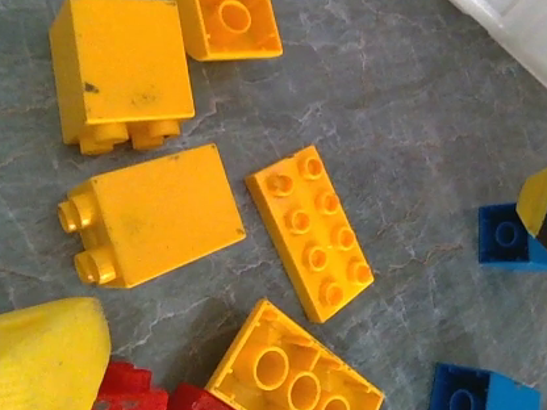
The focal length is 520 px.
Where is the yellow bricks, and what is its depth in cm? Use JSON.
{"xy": [310, 229], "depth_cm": 20.4}
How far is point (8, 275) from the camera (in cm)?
14.8
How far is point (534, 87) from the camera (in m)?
0.357
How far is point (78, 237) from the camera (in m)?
0.161
